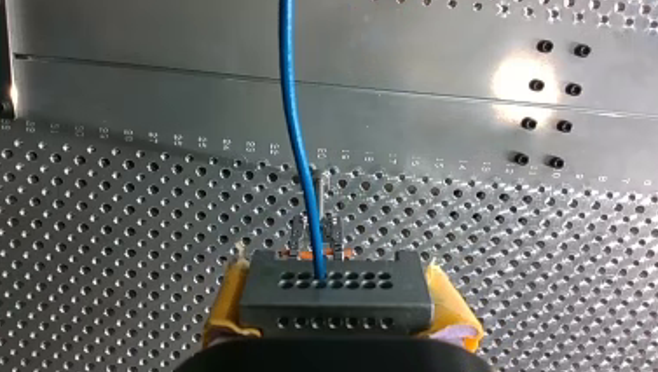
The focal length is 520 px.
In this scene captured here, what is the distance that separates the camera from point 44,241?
0.459 metres

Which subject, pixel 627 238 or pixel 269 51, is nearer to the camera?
pixel 269 51

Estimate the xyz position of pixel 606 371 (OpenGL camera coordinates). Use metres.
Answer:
(0.267, -0.178, -0.502)

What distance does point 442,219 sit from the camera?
1.506 feet

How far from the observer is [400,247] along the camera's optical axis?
0.465m

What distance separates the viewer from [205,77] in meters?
0.424

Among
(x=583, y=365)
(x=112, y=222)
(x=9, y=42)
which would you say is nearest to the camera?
(x=9, y=42)

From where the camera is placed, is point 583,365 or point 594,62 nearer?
point 594,62

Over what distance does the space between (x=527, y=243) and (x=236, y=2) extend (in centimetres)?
31.8

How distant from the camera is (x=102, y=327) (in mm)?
482

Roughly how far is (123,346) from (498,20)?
434 mm

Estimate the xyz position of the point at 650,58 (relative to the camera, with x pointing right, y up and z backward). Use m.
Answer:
(0.256, 0.101, -0.424)

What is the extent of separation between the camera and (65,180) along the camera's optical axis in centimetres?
44.5

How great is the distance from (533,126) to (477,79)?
0.061m

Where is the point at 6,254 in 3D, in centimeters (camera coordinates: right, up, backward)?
(-28.6, -6.0, -46.5)

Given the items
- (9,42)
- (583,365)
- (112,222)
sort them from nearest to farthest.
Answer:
(9,42) → (112,222) → (583,365)

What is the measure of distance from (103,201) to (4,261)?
0.109m

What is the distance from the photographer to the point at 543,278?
47.6 centimetres

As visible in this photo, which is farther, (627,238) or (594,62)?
(627,238)

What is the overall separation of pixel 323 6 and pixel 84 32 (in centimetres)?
18.6

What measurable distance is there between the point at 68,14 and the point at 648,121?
47.0cm

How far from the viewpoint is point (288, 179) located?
17.60 inches

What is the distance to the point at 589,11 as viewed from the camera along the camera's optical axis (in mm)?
414
